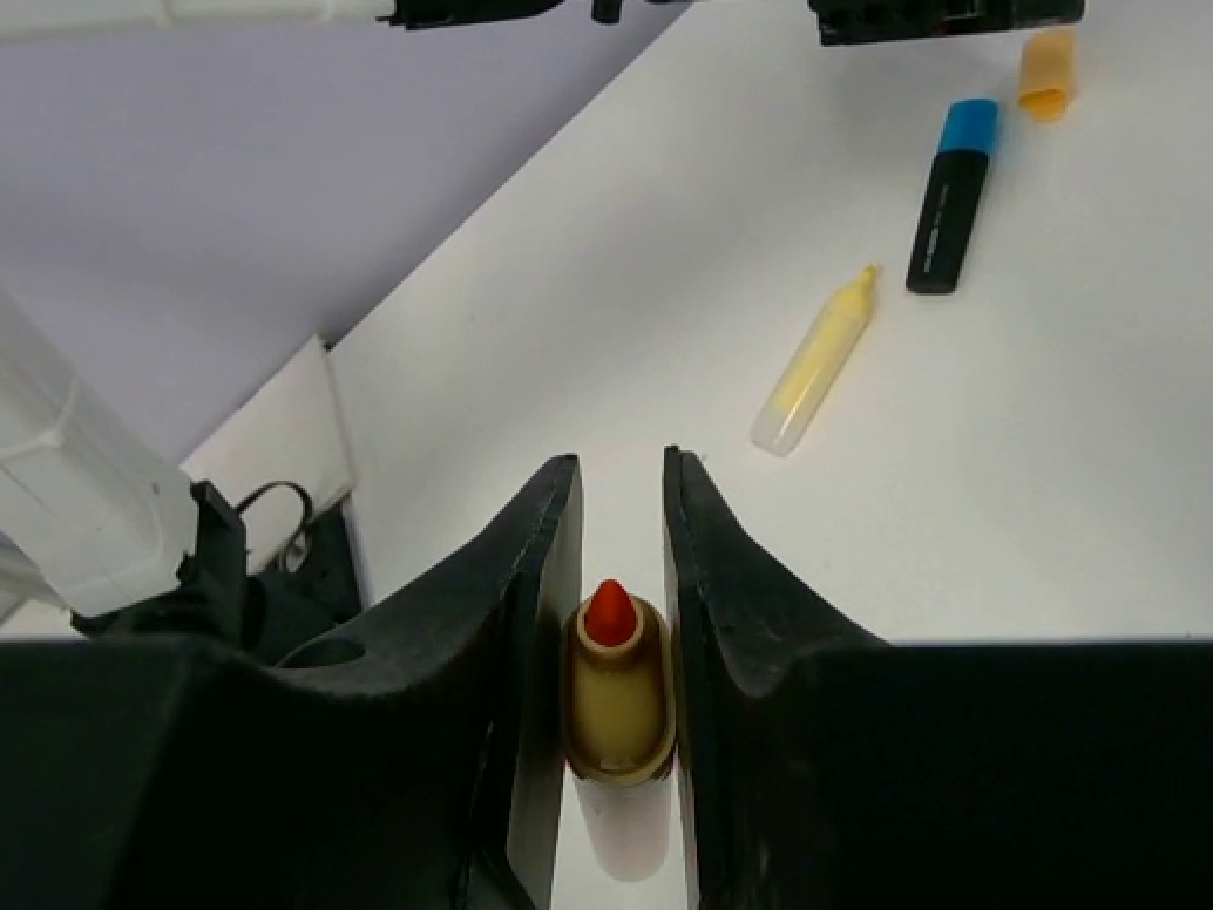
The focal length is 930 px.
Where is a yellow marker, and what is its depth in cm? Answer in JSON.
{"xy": [843, 322], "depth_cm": 44.1}
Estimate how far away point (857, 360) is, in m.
0.44
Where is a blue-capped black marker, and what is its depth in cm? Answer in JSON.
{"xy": [958, 181], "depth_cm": 43.7}
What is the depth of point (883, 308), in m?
0.44
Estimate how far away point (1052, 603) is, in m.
0.33
